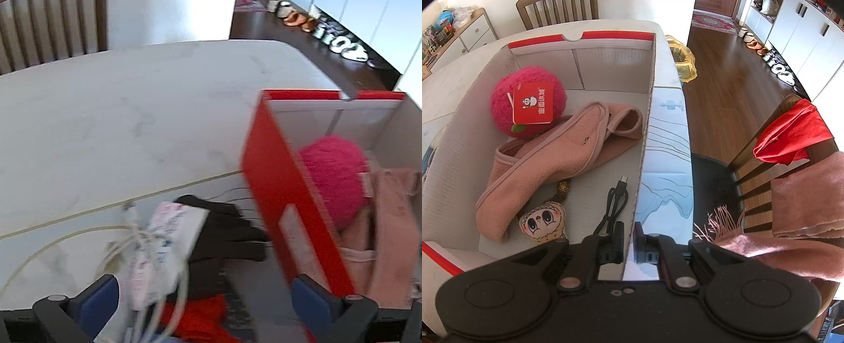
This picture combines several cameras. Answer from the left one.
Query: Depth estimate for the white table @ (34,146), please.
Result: 36.0 cm
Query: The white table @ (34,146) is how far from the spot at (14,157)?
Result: 2.9 cm
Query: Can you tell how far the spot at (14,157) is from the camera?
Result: 34.6 cm
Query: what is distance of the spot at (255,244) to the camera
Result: 26.5 cm
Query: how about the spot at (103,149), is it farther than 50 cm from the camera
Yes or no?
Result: no
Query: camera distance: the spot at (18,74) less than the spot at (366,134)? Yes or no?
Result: no
